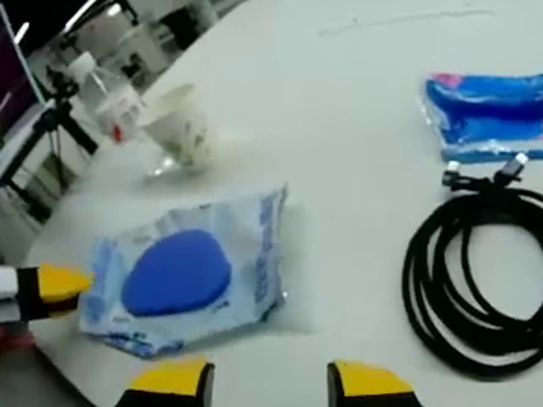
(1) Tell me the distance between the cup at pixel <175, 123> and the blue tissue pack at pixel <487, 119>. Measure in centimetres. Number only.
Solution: 27.9
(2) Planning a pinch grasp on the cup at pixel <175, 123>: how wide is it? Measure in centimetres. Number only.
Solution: 5.6
